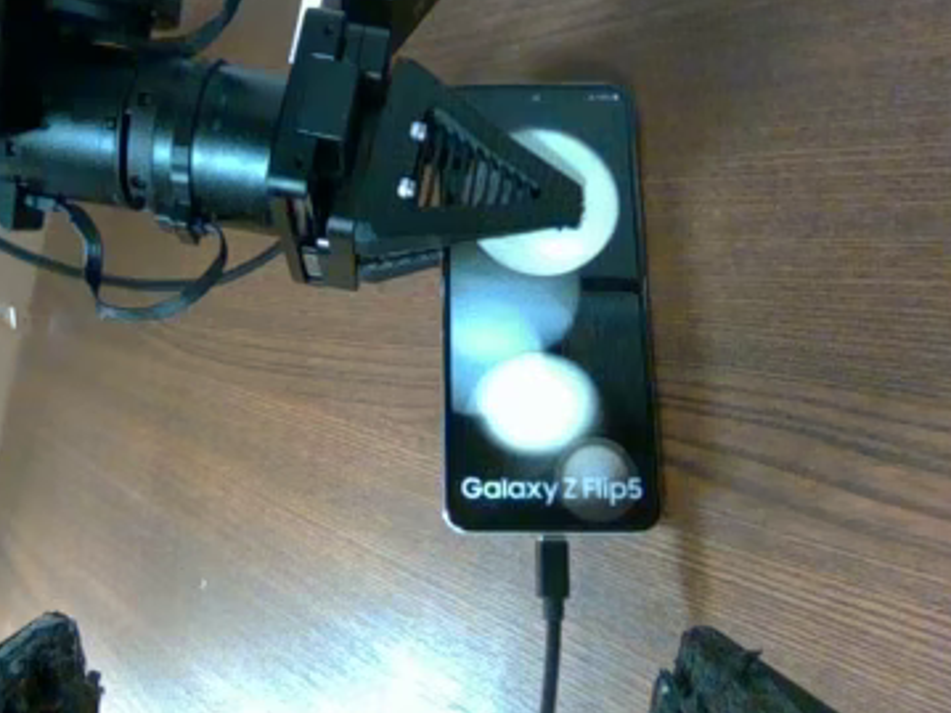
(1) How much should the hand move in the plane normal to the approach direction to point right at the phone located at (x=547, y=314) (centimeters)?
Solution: right: 5.5 cm, down: 4.3 cm
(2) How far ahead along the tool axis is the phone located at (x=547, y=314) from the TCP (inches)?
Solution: about 8.2 in
